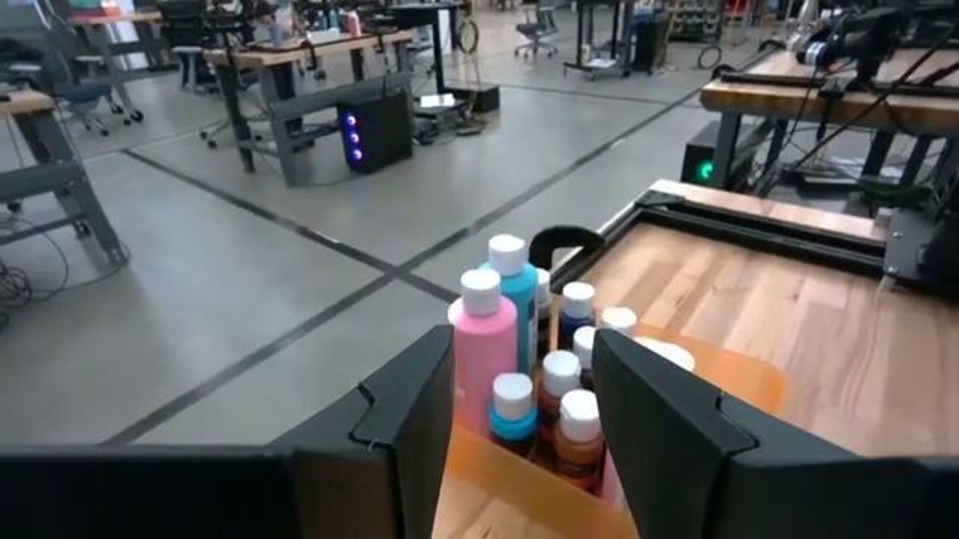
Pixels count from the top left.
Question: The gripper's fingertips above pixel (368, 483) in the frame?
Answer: yes

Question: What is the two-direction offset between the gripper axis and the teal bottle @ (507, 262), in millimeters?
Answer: right by 7 mm and down by 61 mm

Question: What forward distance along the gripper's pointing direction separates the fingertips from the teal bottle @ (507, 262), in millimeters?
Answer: 248 mm

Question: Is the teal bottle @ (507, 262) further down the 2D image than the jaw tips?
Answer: no

